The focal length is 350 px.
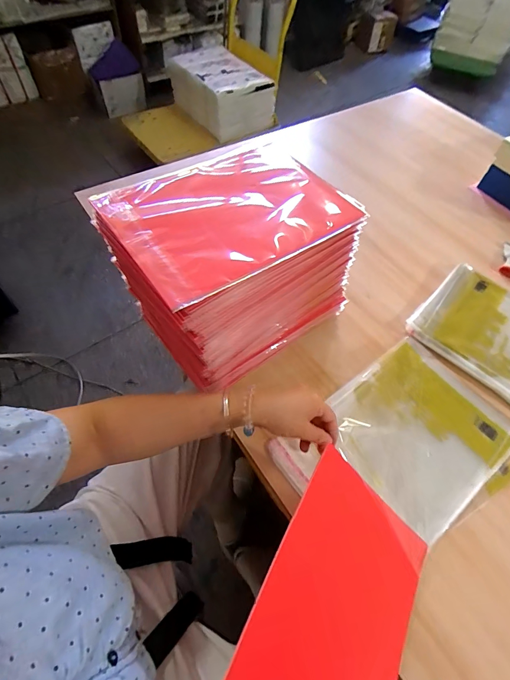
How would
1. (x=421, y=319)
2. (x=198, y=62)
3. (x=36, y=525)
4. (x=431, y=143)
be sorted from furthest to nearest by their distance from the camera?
(x=198, y=62) → (x=431, y=143) → (x=421, y=319) → (x=36, y=525)

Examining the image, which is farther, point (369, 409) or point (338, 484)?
point (369, 409)

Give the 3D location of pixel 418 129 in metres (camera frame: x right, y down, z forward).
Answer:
(0.479, -0.616, 1.020)

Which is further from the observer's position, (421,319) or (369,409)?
(421,319)

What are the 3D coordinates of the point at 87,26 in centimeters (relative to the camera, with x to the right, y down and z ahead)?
(-94.9, -177.3, 197.0)

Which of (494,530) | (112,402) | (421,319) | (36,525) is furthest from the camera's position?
(421,319)

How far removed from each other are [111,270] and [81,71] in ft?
3.940

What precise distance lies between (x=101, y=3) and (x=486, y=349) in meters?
2.656

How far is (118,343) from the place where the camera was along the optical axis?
150.6 centimetres

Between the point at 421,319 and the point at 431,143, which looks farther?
the point at 431,143

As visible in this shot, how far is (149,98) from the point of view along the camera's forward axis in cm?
234.7

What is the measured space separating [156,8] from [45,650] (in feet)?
9.429

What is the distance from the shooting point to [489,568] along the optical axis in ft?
1.493

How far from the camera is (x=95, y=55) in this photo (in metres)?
2.133

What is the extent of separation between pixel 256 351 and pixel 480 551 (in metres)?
0.406

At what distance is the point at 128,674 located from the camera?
11.42 inches

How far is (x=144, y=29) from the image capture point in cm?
200.9

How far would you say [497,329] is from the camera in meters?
0.662

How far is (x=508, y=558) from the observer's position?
463 mm

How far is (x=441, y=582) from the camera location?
444 mm

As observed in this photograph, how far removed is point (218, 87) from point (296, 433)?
1.942 metres

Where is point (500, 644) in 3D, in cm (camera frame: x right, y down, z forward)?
(29.1, 36.0, 41.2)

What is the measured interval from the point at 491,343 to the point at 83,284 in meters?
1.968
